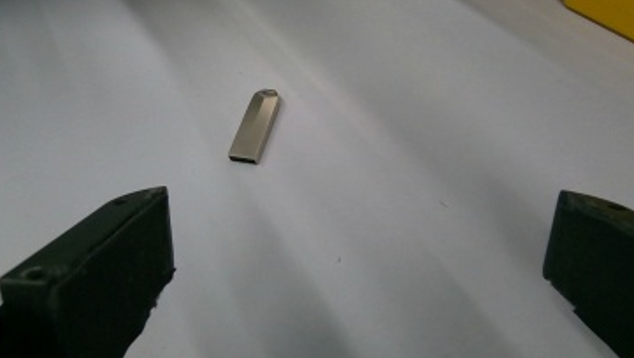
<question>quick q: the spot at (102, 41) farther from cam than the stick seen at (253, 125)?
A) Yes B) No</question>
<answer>A</answer>
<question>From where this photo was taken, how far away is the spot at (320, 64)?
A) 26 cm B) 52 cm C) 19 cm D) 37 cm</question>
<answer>C</answer>
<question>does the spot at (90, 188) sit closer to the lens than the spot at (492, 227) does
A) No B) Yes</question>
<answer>A</answer>
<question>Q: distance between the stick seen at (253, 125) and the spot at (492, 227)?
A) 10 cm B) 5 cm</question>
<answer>A</answer>
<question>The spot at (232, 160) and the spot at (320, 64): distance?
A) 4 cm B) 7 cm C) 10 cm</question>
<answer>B</answer>
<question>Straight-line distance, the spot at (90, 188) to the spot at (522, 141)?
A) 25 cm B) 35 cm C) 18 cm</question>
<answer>C</answer>
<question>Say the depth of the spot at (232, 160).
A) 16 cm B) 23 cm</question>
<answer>A</answer>
